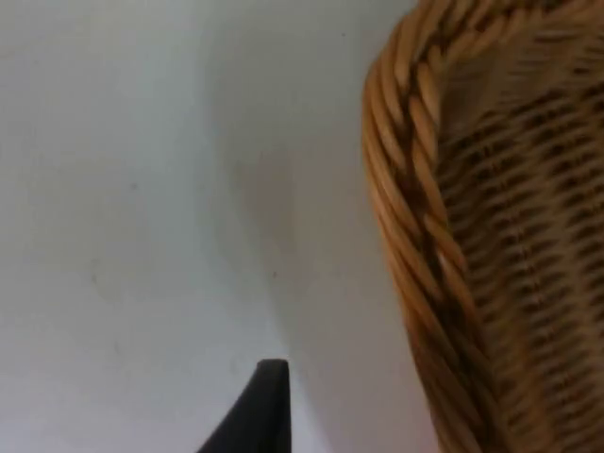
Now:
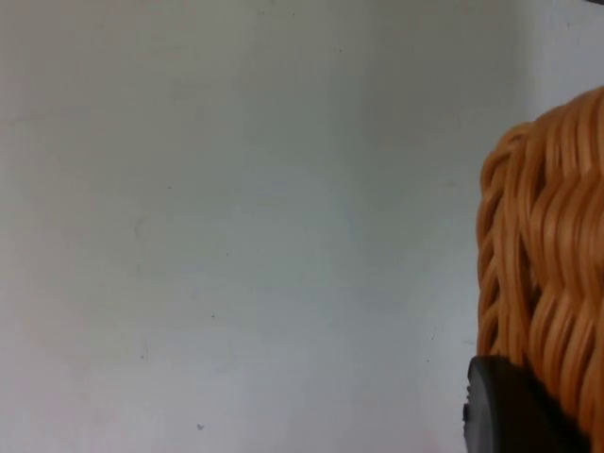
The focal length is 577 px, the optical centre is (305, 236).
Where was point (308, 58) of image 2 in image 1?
out of view
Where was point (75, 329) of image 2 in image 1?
out of view
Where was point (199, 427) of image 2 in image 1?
out of view
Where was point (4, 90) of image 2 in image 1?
out of view
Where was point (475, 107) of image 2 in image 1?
out of view
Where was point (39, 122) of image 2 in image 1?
out of view
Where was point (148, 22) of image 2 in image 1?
out of view
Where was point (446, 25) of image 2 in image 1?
out of view
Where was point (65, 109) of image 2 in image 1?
out of view
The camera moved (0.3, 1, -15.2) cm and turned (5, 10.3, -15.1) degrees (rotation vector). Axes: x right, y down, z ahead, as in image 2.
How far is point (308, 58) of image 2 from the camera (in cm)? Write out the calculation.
In image 1: out of view, so can't triangulate
Depth by eye: about 33.8 cm
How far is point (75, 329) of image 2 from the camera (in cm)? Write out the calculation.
In image 1: out of view, so can't triangulate
Depth by eye: about 28.9 cm
